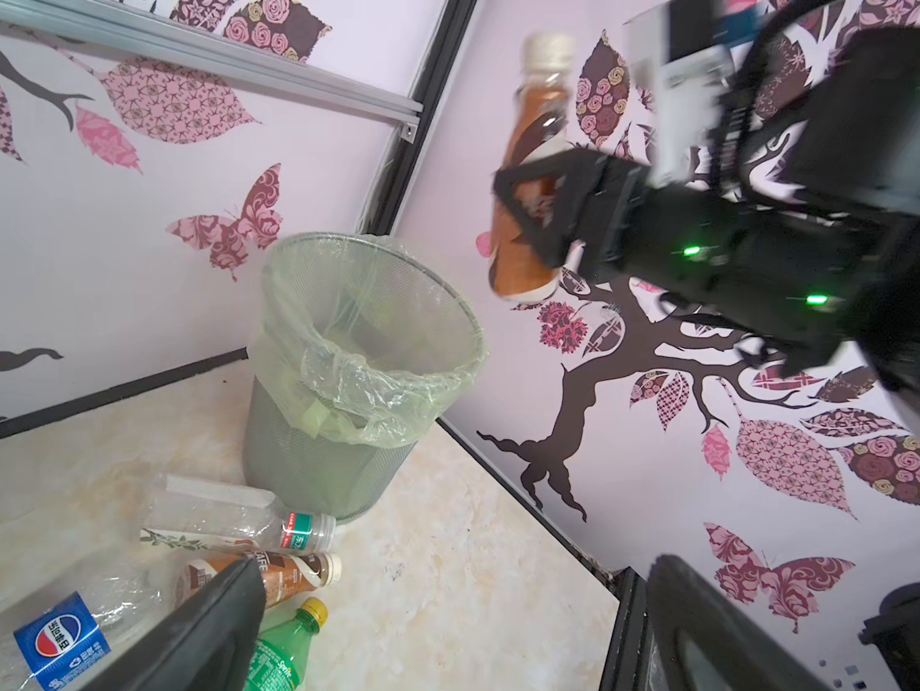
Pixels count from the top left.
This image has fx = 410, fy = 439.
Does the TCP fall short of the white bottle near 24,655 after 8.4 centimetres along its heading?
yes
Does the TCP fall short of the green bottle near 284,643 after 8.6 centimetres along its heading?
yes
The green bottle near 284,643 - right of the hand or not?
no
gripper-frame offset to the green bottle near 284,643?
15.8 centimetres left, 32.5 centimetres down and 17.4 centimetres forward
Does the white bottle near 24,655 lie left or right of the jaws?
left
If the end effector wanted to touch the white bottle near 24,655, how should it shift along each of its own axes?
33.1 centimetres left, 25.4 centimetres down and 12.8 centimetres forward
